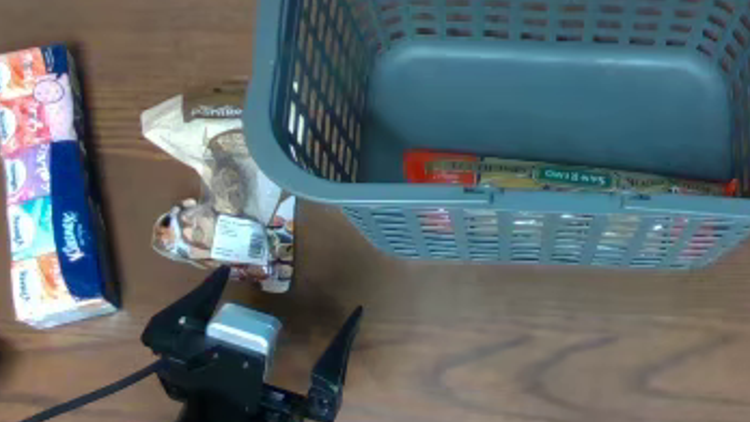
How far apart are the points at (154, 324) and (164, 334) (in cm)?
1.1
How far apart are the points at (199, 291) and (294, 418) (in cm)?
12.1
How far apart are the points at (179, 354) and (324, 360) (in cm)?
9.9
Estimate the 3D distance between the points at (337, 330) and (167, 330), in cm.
11.9
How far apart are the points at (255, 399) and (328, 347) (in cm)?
6.5
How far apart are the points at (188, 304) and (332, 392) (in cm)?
12.3
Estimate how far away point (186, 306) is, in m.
0.71
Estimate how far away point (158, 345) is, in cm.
70.6
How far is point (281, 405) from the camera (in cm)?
67.8
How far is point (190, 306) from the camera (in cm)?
70.7
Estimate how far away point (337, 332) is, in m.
0.73
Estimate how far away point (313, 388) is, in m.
0.70
